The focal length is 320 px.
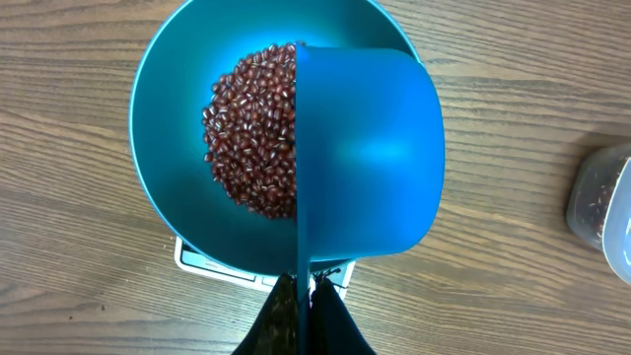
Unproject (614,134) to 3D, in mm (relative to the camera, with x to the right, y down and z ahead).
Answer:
(254, -35, 267)

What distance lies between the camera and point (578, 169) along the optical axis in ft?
0.888

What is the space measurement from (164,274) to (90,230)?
7.9 cm

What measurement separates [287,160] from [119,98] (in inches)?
6.68

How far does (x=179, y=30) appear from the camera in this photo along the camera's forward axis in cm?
17.4

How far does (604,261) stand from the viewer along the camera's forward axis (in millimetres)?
282

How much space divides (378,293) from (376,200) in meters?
0.226

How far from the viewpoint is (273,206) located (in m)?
0.226

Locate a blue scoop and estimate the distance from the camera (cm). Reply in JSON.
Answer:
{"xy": [370, 157], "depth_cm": 9.2}

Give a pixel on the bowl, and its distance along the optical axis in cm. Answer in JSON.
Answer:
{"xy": [169, 187], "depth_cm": 19.3}

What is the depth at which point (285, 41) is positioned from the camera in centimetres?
22.1

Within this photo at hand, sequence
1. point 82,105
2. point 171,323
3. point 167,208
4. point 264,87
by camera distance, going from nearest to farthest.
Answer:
point 167,208 < point 264,87 < point 82,105 < point 171,323

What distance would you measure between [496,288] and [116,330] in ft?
1.176

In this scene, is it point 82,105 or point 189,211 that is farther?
point 82,105

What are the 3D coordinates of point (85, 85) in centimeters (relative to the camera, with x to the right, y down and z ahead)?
(-19.6, -7.8, 27.3)

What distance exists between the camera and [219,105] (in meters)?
0.226

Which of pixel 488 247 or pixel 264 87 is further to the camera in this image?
pixel 488 247

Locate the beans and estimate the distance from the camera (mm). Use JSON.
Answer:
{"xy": [250, 138], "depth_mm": 219}

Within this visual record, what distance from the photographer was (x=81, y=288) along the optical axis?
299 millimetres

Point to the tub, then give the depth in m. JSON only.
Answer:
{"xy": [601, 206], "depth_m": 0.232}

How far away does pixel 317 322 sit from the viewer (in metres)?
0.068
